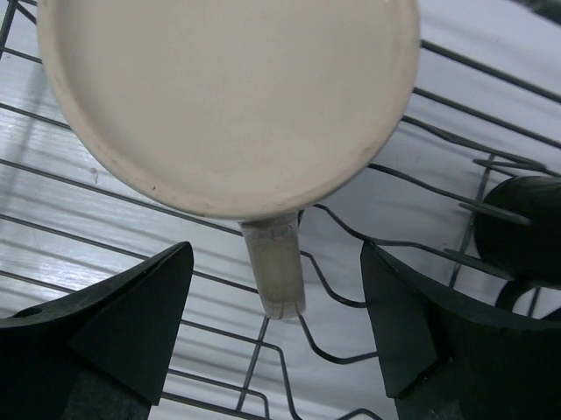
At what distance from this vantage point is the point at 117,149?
2.58 inches

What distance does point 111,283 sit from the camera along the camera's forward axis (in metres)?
0.098

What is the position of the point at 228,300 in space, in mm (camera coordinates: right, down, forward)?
(-39, 61, 228)

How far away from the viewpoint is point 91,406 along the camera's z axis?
78mm

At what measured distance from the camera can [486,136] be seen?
244mm

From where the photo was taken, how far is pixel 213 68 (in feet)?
0.221

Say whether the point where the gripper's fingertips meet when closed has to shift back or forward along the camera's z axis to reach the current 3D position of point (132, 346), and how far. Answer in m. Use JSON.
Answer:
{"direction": "back", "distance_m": 0.054}

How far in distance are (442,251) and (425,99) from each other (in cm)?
10.8

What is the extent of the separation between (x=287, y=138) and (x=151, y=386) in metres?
0.091

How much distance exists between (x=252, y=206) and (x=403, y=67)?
0.041 m

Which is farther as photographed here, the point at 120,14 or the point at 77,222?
the point at 77,222

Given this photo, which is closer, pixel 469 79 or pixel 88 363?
pixel 88 363

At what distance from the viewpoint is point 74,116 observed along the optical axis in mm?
65

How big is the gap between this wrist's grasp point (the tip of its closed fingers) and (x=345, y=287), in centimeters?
10.5

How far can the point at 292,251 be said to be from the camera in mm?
113

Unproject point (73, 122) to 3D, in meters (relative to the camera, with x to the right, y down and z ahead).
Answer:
(-0.041, -0.016, 0.065)

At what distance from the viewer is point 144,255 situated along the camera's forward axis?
0.222 metres

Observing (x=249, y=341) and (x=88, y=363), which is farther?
(x=249, y=341)

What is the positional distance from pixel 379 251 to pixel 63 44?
11.3 centimetres

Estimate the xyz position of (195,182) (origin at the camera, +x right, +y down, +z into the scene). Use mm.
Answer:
(-18, -5, 67)

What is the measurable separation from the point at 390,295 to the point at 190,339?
163 mm

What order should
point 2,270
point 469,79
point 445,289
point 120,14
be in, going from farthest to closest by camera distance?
1. point 469,79
2. point 2,270
3. point 445,289
4. point 120,14

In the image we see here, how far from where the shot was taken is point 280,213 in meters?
0.069

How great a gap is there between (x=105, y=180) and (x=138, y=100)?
0.176 m

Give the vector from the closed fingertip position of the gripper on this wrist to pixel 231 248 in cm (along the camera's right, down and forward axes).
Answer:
(-3.1, 0.8, 7.9)

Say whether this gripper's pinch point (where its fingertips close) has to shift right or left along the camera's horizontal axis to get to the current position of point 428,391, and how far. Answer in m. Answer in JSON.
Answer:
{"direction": "right", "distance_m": 0.038}

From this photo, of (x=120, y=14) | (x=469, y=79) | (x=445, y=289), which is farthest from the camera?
(x=469, y=79)
